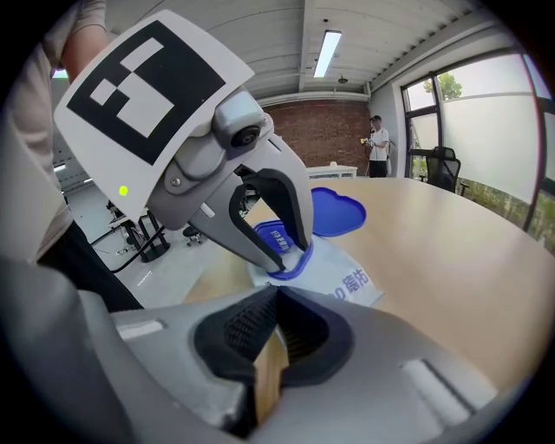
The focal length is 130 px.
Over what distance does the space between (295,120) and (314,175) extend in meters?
2.605

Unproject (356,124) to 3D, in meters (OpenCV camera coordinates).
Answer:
(2.379, -2.971, 2.997)

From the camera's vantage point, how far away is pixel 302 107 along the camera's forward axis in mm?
2948

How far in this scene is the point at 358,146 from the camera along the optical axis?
10.812 ft

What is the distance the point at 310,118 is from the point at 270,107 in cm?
118.4

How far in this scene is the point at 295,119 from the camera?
3.135 metres

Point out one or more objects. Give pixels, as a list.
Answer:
- person [379, 140]

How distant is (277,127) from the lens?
3272 millimetres

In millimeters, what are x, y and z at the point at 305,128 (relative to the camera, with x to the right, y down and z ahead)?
(811, -2733, 3239)

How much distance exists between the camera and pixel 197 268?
1.515 meters

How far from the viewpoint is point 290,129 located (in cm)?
328.9

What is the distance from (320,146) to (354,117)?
1424 millimetres

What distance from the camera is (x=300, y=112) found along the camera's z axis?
3.028 metres

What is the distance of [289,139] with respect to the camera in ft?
11.208
